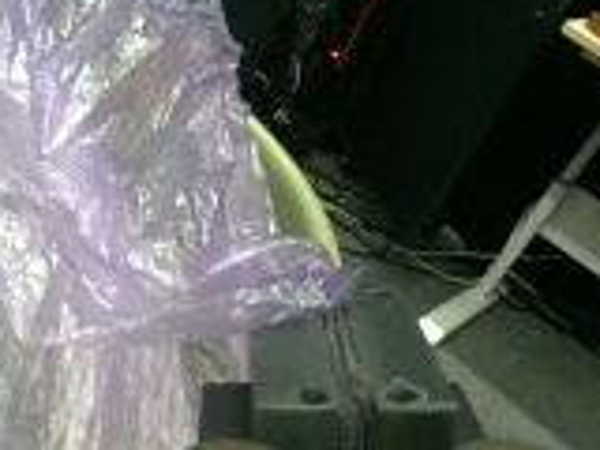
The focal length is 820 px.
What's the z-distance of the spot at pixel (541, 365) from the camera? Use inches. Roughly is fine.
Its depth is about 78 in.
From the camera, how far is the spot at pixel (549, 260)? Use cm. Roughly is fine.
I'd say 215 cm.
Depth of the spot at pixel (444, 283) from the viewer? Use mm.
Roughly 2084 mm.
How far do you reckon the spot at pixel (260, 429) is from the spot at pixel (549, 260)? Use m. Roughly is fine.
Looks like 2.18 m.
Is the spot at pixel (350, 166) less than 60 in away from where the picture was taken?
No
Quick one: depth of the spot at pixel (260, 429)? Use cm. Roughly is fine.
8 cm, roughly.
